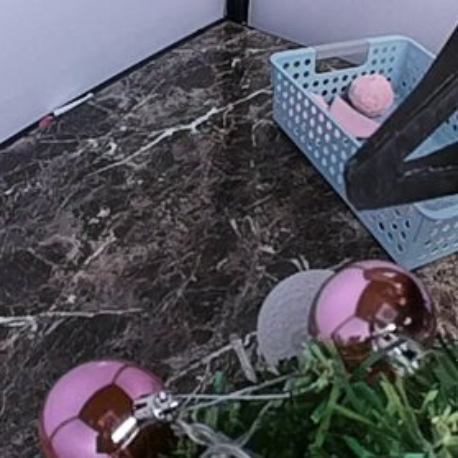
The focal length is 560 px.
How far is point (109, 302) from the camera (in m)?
0.470
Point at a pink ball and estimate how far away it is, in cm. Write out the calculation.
Location: (370, 91)
Edge pixels: (348, 96), (393, 96)
Size in the image = 393 - 348 = 45 px
Actual size ≈ 5.6 cm
Depth = focal length · actual size / size in the image = 560 · 5.6 / 45 = 69.7 cm
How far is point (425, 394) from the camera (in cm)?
12.1
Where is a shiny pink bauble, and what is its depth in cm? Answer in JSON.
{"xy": [92, 398], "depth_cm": 17.0}
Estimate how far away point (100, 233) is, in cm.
52.9
